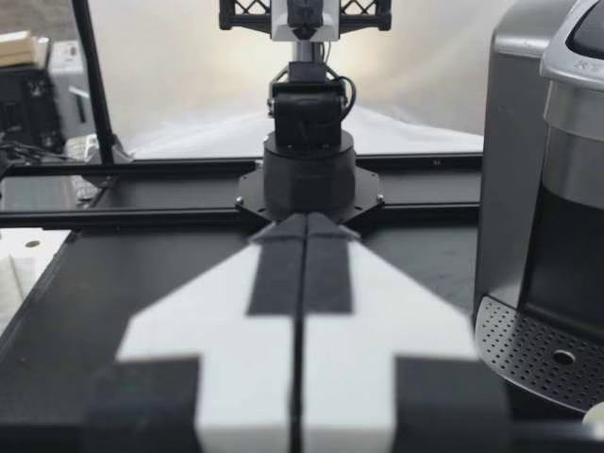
(1) For this image, is the spot at pixel (x=59, y=137) less than 4.8 m away from the camera? (yes/no)
Solution: Yes
(2) How much distance separates the camera from the spot at pixel (x=176, y=158)? Roughly is fine.
Solution: 0.98 m
(3) I'd like the distance from the camera to the spot at pixel (x=226, y=85). Roughly is fine.
Solution: 1.07 m
(4) Taking 0.56 m as the threshold, is the spot at pixel (x=255, y=209) beyond it from the camera? (yes/no)
Solution: Yes
(5) Which lies at the greater depth: the spot at pixel (x=428, y=182) or the spot at pixel (x=503, y=177)?
Solution: The spot at pixel (x=428, y=182)
(6) For this image, determine the depth of the spot at pixel (x=524, y=306). Roughly is fine.
Solution: 0.58 m
(7) What is the distance between the spot at pixel (x=503, y=177) and the spot at pixel (x=524, y=306), measured point to point? Roughly is fine.
Solution: 0.13 m
